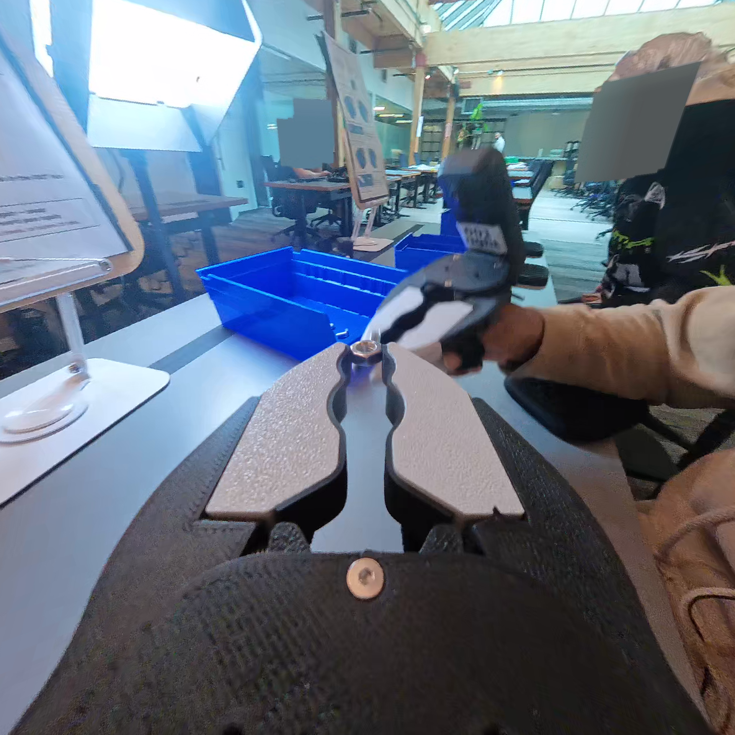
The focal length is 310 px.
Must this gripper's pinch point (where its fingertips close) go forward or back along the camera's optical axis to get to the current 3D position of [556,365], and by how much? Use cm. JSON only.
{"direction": "forward", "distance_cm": 17.5}

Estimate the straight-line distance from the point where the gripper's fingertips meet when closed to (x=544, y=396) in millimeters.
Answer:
327

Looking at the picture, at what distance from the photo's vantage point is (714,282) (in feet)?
1.96

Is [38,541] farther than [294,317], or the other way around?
[294,317]

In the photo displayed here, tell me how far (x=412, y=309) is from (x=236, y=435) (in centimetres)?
19.1

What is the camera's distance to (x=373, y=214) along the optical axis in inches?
50.09

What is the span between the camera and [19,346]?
5.027ft

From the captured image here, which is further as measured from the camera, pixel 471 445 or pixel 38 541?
pixel 38 541

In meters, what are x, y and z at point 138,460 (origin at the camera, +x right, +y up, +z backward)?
(-0.235, -0.095, -0.316)

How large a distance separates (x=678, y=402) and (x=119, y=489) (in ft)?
1.95

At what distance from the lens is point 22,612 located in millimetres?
210

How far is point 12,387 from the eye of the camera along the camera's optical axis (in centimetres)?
40.4

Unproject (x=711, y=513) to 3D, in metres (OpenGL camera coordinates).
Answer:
(0.252, -0.107, -0.226)

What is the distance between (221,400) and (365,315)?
0.31m

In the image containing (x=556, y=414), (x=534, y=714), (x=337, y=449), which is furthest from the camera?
(x=556, y=414)

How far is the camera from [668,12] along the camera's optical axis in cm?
430.1

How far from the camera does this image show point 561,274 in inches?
122.63

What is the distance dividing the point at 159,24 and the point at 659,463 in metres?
0.84

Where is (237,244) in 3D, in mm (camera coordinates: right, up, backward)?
(-1718, 1627, -4063)

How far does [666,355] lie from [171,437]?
1.791 ft

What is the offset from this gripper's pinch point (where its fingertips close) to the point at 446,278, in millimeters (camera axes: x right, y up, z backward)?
(66, 66, -112)

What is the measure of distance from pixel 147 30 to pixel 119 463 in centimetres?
51.3

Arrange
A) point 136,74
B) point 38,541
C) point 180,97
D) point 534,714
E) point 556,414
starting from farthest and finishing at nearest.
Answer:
1. point 180,97
2. point 136,74
3. point 556,414
4. point 38,541
5. point 534,714

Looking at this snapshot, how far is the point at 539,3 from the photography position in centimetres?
481.5

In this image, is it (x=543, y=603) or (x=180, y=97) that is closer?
(x=543, y=603)

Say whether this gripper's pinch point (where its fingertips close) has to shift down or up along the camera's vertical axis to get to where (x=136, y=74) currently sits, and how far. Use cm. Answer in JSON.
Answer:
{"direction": "up", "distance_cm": 44.4}

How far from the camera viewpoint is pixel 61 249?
0.31 meters
